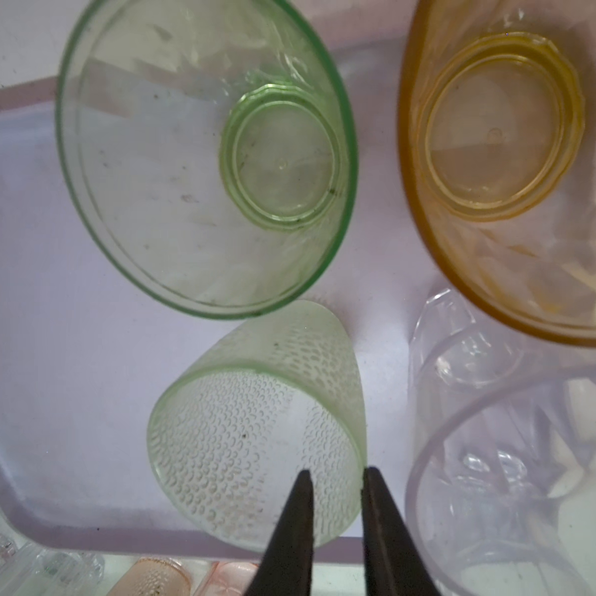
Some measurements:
In tool terms, how much left/right and up/down until the tool tip points at the lavender tray at (4, 259)? Translate 18.1 centimetres left and 2.2 centimetres up.
Project the fingertip-to-lavender tray at (4, 259) vector onto the approach axis: how long is it? Approx. 11.6 centimetres.
